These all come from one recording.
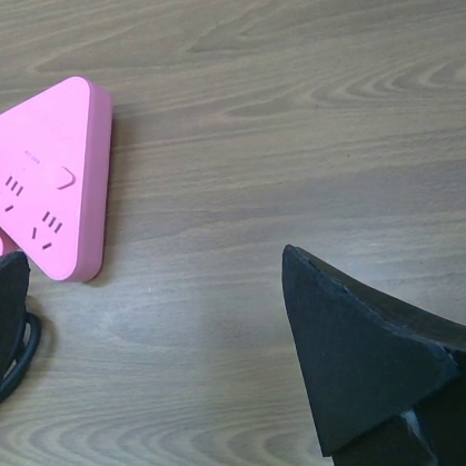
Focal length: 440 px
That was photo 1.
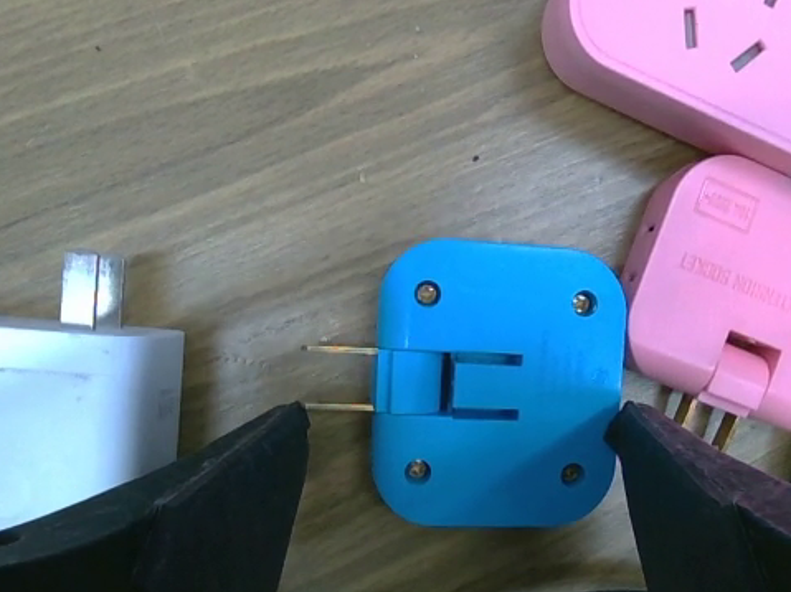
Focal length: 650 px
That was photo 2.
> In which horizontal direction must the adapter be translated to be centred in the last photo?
Left
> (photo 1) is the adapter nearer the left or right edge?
Left
